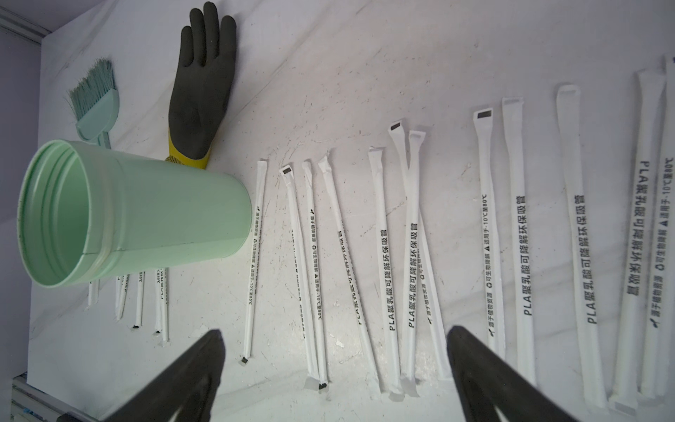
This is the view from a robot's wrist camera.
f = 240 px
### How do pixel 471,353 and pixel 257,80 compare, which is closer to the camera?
It looks like pixel 471,353 is nearer.

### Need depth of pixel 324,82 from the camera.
Somewhere near 27.2 cm.

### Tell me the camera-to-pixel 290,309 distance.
Maybe 27.4 cm.

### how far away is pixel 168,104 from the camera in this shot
Maybe 36.6 cm.

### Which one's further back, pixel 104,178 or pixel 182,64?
Pixel 182,64.

